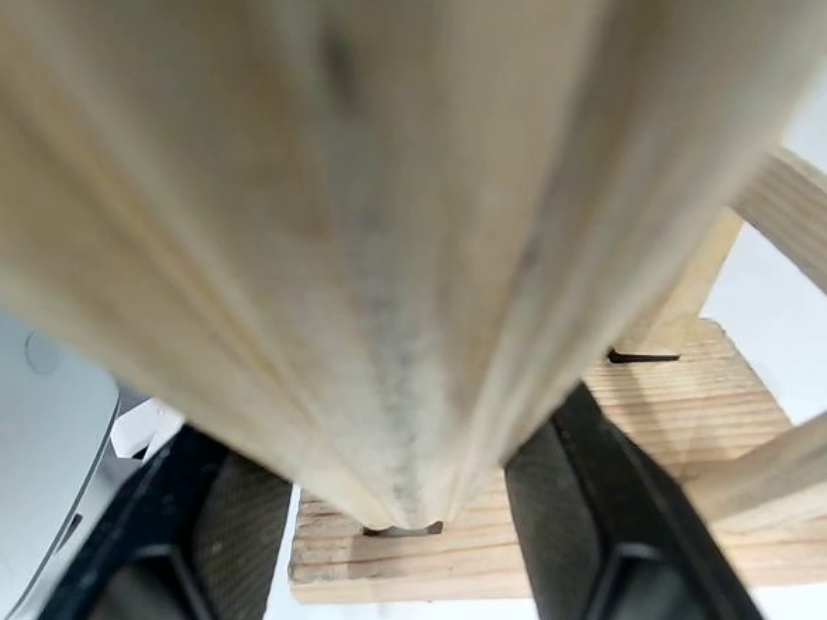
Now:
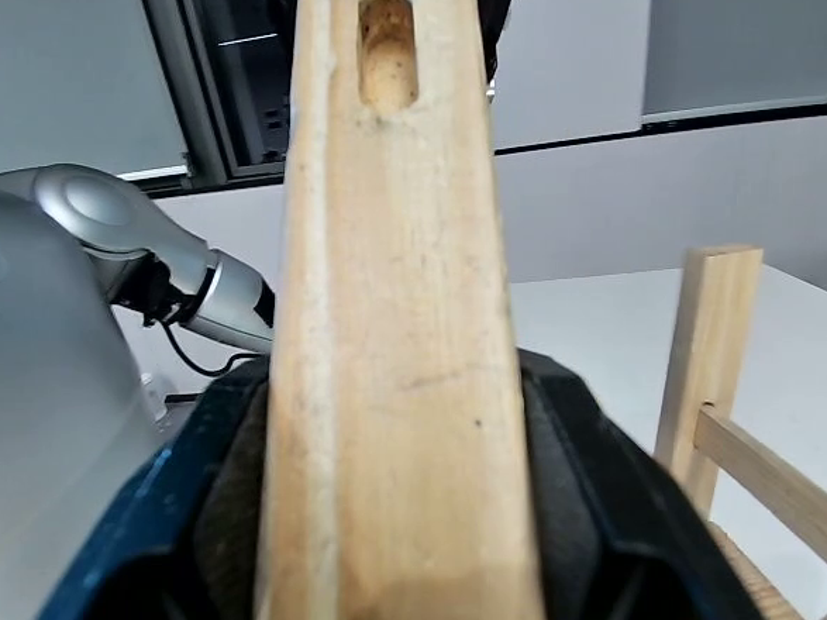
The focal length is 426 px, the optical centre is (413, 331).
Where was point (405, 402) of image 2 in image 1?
moved
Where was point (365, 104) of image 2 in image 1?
moved
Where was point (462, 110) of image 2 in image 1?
moved
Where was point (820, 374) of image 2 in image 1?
[822, 122]
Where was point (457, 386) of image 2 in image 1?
moved
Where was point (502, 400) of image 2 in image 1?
moved
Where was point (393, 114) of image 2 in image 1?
moved
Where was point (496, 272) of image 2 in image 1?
moved
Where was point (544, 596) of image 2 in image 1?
on the gripper
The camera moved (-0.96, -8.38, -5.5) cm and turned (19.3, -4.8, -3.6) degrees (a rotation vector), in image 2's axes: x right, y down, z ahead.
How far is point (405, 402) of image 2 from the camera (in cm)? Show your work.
Same point in image 1: it moved, so can't triangulate
Estimated depth: about 7.0 cm
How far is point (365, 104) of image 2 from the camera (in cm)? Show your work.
Same point in image 1: it moved, so can't triangulate
Estimated depth: about 8.6 cm
